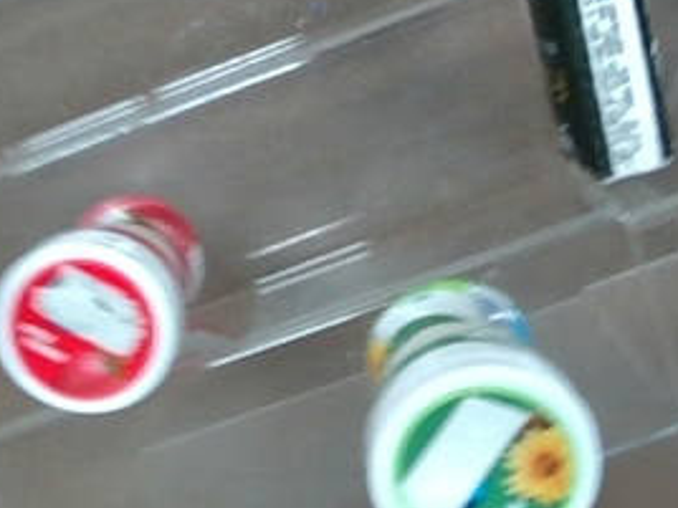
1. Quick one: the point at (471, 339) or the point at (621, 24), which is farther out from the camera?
the point at (621, 24)
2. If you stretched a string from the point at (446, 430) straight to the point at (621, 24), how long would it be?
14.6 cm
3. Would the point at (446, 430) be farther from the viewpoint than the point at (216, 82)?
no
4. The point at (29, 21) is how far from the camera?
43.9 cm
